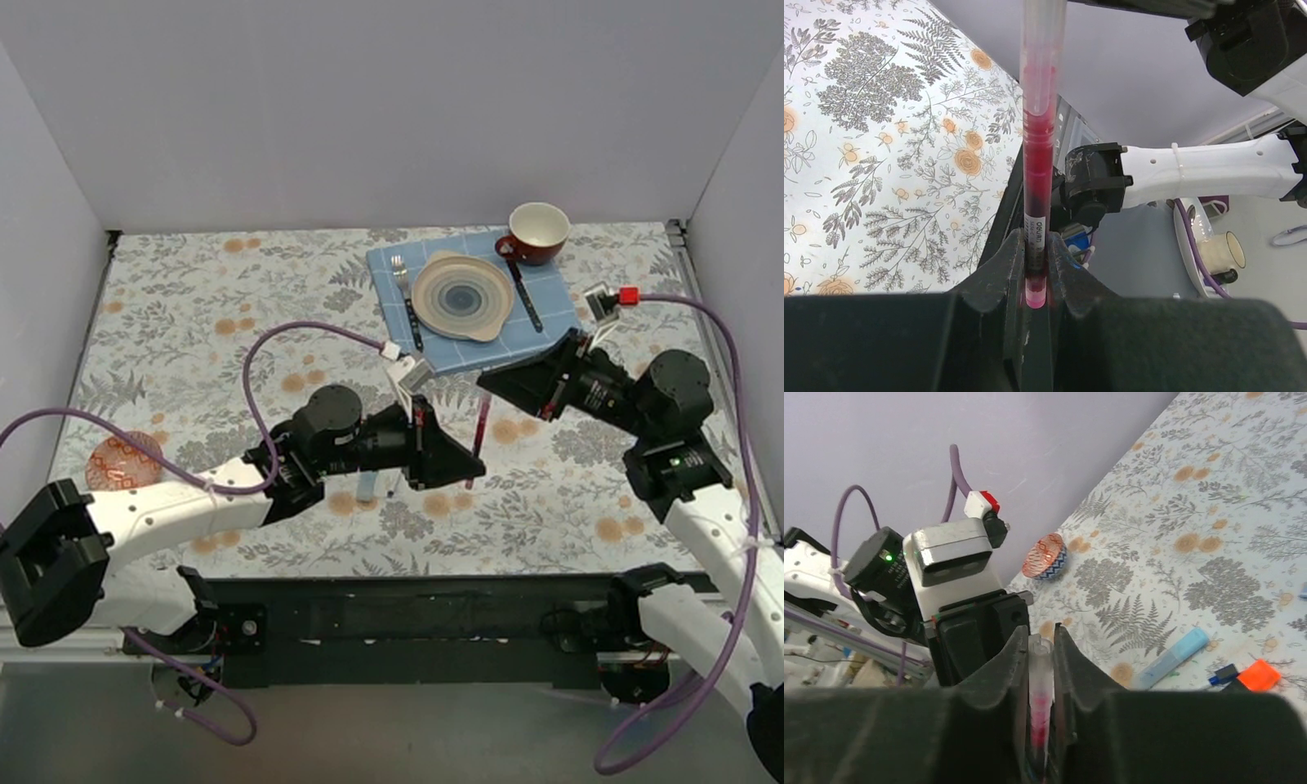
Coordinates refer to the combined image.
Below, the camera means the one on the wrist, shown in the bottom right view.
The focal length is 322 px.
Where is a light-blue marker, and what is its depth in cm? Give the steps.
Location: (1173, 657)
Endpoints: (1163, 652), (1175, 668)
Apparent size = sqrt((1175 - 1163)^2 + (668 - 652)^2) = 20 px
Physical size: about 2.5 cm
Depth = focal length * physical size / apparent size = 322 * 2.5 / 20 = 40.2 cm
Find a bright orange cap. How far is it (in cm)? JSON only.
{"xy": [1258, 676], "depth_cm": 33.0}
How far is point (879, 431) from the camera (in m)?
0.654
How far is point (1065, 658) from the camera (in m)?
0.101
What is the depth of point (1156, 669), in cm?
41.3
